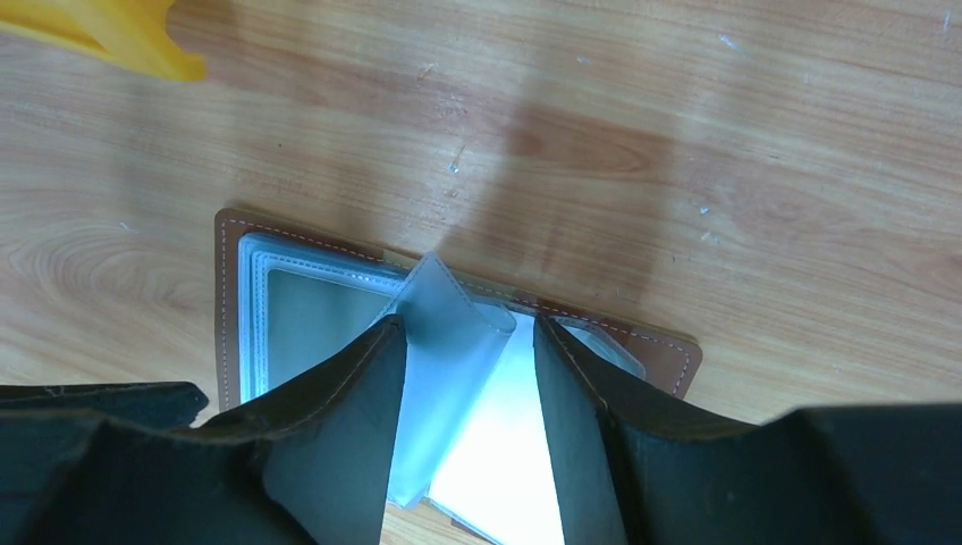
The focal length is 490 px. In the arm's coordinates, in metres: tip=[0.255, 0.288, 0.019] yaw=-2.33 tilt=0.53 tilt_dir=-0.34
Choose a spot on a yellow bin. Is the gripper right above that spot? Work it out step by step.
Yellow bin: at (111, 28)
Going straight down, the gripper lands at: (456, 328)
Error right in the image ≈ -0.060 m
Error up in the image ≈ 0.082 m
Image right, in the arm's axes = (cos(yaw), sin(yaw)) = (cos(-2.33), sin(-2.33)) = (-0.688, -0.725)
Image up, in the arm's axes = (-sin(yaw), cos(yaw)) = (0.725, -0.688)
Move = error right × image right + error up × image up = -0.060 × (-0.688, -0.725) + 0.082 × (0.725, -0.688) = (0.101, -0.013) m
Goal = tip + move = (0.255, 0.288) + (0.101, -0.013) = (0.356, 0.275) m
Distance to move = √(0.101² + (-0.013)²) = 0.102 m
Lined up (within 0.02 m)? 0.102 ≥ 0.02, so no
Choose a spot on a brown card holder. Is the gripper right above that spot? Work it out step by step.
Brown card holder: at (669, 354)
Going straight down, the gripper lands at: (456, 328)
Error right in the image ≈ 0.064 m
Error up in the image ≈ -0.007 m
Image right, in the arm's axes = (cos(yaw), sin(yaw)) = (cos(-2.33), sin(-2.33)) = (-0.688, -0.725)
Image up, in the arm's axes = (-sin(yaw), cos(yaw)) = (0.725, -0.688)
Move = error right × image right + error up × image up = 0.064 × (-0.688, -0.725) + (-0.007) × (0.725, -0.688) = (-0.049, -0.042) m
Goal = tip + move = (0.255, 0.288) + (-0.049, -0.042) = (0.206, 0.246) m
Distance to move = √((-0.049)² + (-0.042)²) = 0.065 m
Lined up (within 0.02 m)? 0.065 ≥ 0.02, so no
